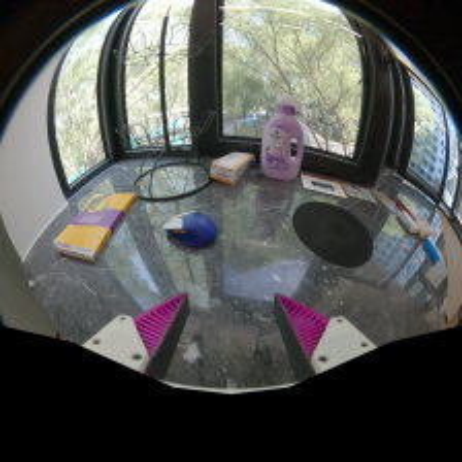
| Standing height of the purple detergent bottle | 24.8 cm |
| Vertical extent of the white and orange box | 5.9 cm |
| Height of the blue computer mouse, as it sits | 3.8 cm |
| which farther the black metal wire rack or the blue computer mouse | the black metal wire rack |
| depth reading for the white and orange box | 47.2 cm |
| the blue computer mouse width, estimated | 5.7 cm |
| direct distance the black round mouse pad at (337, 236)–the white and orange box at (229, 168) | 32.4 cm |
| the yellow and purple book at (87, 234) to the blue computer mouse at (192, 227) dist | 26.5 cm |
